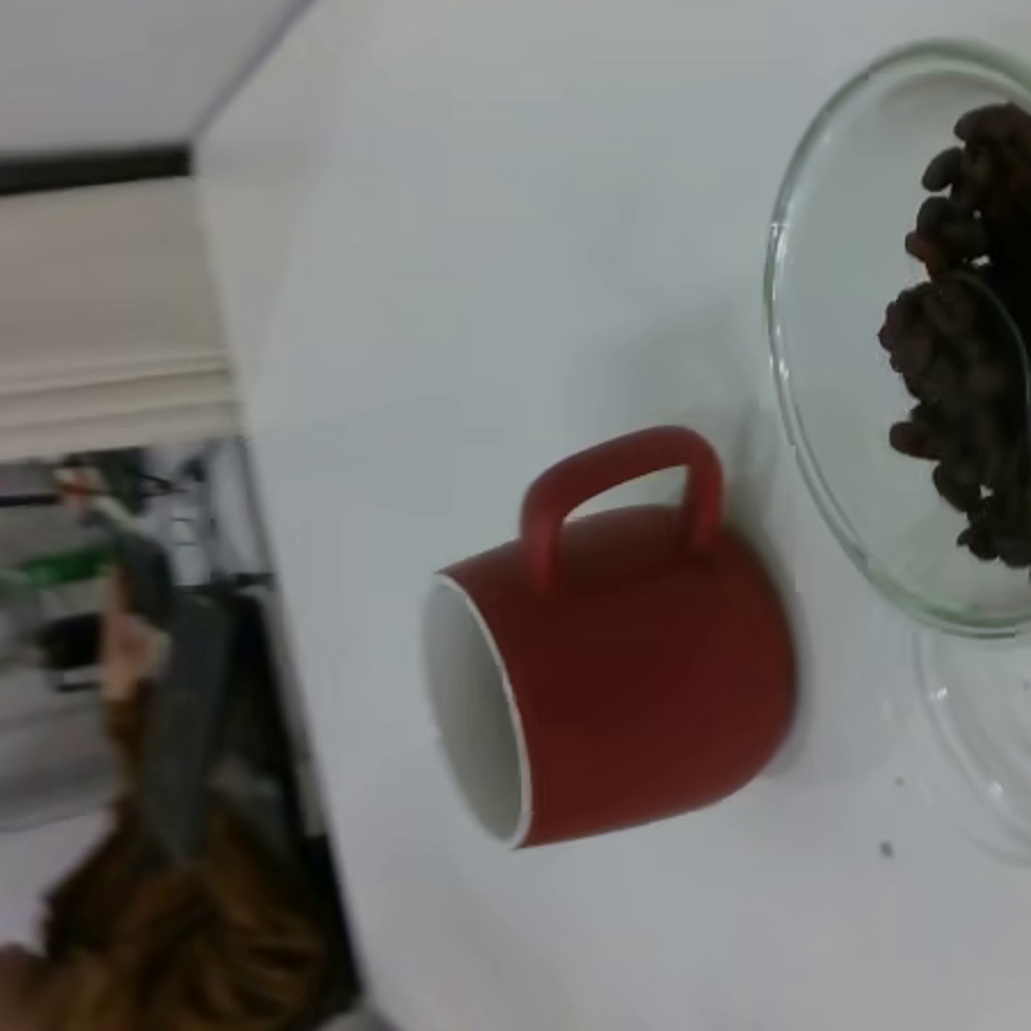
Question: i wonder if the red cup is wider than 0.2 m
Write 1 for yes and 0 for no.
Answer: 0

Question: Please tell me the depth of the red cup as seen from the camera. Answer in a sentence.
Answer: Seen from the camera, the red cup lies at a depth of 0.368 m.

